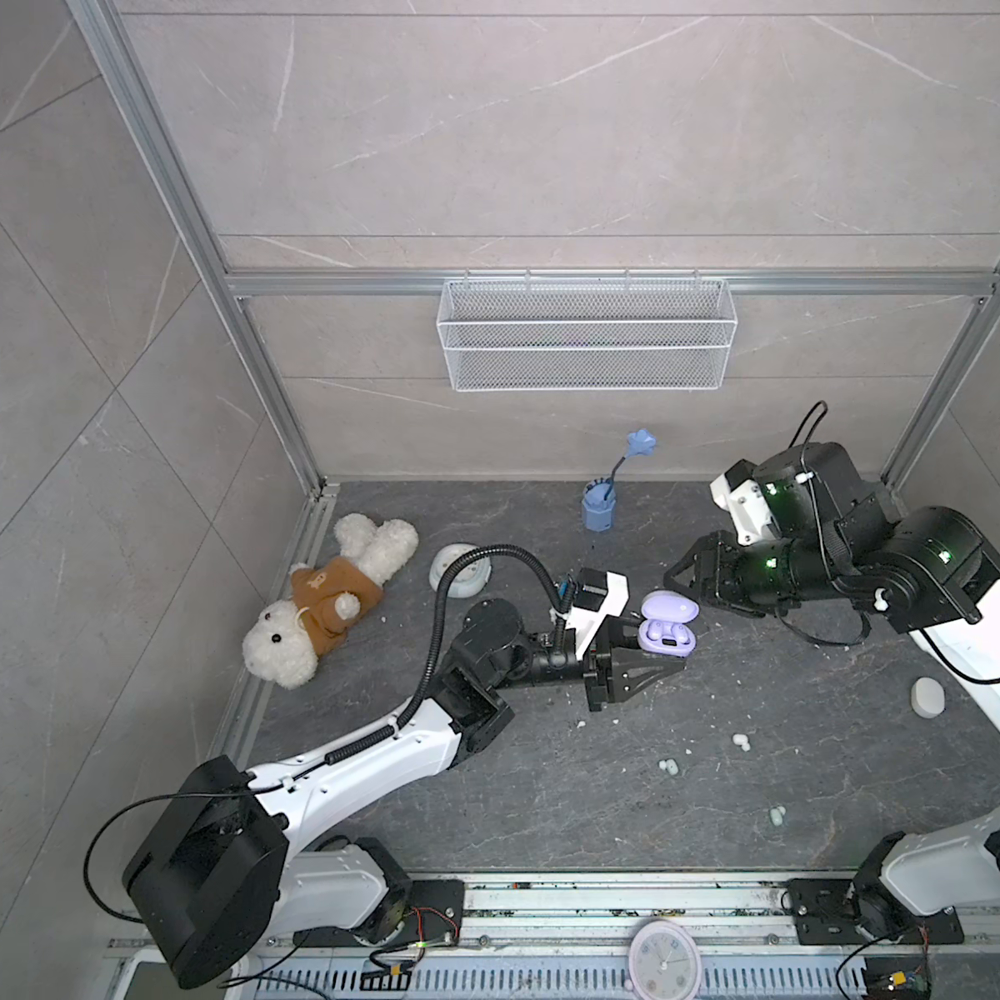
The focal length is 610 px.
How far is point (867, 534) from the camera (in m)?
0.460
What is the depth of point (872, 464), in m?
1.261
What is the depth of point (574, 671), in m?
0.619
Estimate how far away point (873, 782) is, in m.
0.861
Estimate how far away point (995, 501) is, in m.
0.982
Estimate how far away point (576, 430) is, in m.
1.190
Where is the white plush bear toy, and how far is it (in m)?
(373, 552), 0.986 m
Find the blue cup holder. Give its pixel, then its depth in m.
(600, 495), 1.088 m
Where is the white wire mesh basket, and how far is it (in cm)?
(568, 342), 89.8 cm
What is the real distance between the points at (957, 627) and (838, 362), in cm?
78.6
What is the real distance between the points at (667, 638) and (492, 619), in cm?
18.0
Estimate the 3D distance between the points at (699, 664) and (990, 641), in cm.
59.8
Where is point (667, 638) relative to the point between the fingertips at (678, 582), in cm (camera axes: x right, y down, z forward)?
-1.6, 5.5, -2.4
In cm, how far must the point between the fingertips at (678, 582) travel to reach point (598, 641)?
10.7
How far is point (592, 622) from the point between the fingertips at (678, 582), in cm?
11.5
